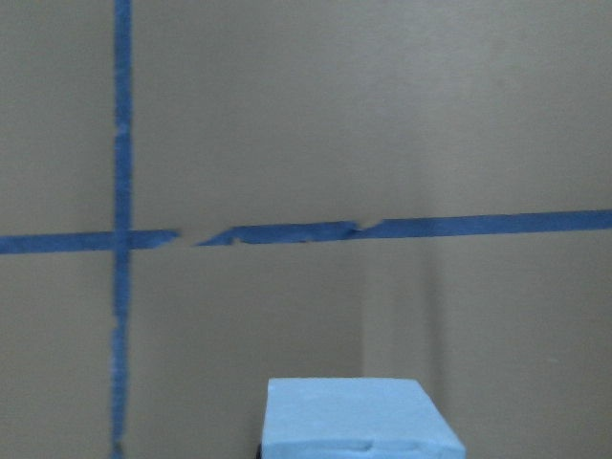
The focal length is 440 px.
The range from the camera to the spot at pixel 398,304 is 0.231 m.
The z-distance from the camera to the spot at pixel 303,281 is 0.233 m.
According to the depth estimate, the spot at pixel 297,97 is 0.241 m from the camera.
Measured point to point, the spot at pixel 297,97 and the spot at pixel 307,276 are 0.098 m apart.
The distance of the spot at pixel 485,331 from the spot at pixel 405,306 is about 0.042 m.
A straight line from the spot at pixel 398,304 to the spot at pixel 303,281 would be 0.051 m long.
